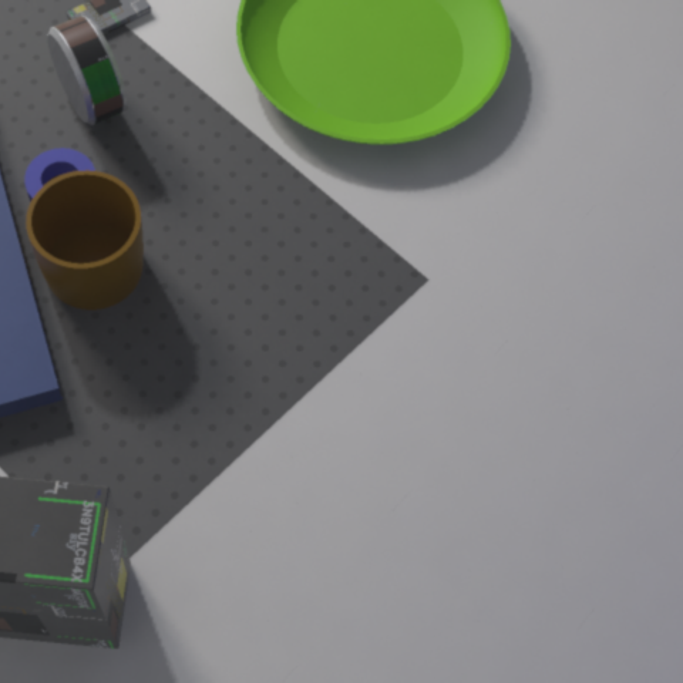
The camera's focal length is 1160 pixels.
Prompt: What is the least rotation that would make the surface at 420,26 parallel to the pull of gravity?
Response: 90°

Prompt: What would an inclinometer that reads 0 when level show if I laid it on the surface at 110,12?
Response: 0°

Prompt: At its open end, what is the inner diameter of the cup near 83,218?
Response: 7.8 cm

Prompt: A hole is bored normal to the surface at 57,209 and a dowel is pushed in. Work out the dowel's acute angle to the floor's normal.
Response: 88°

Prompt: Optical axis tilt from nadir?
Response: 26°

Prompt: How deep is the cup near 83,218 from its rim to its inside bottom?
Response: 6.7 cm

